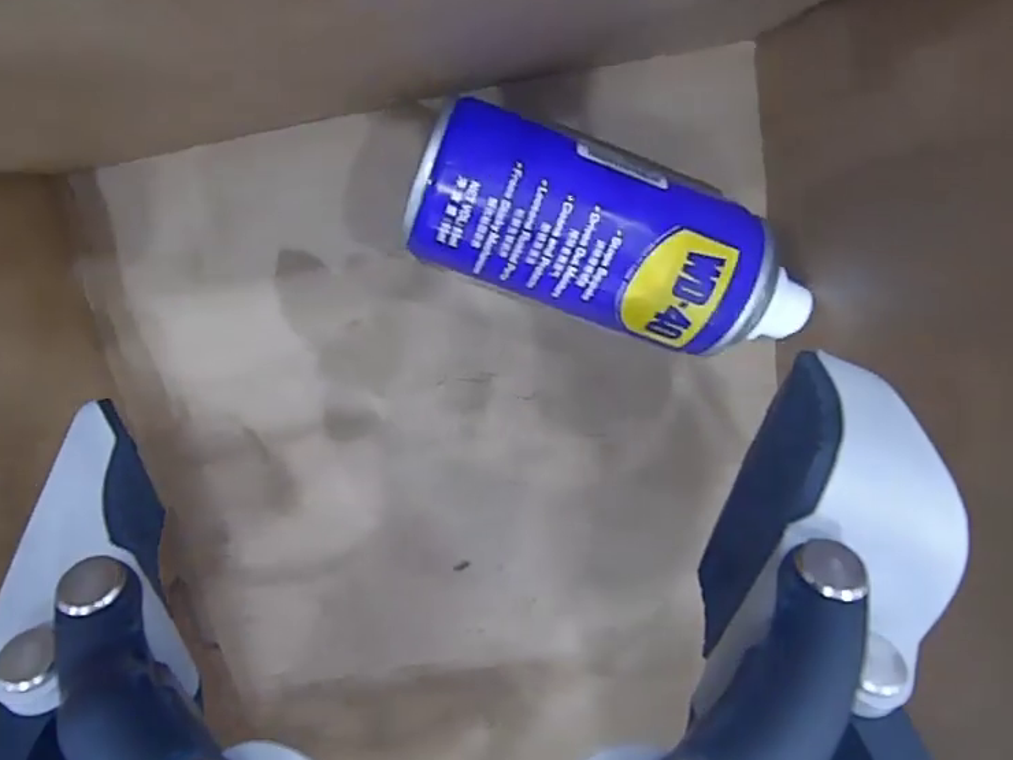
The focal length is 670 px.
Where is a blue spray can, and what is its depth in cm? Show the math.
Pixel: (594, 228)
Edge pixels: (582, 319), (642, 159)
Apparent size = √((642 − 582)² + (319 − 159)²) = 171 px
True size ≈ 4.5 cm
Depth = focal length × true size ÷ apparent size = 670 × 4.5 ÷ 171 = 17.6 cm
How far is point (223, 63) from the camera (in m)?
0.122
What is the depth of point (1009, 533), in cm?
13.6
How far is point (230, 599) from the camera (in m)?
0.242
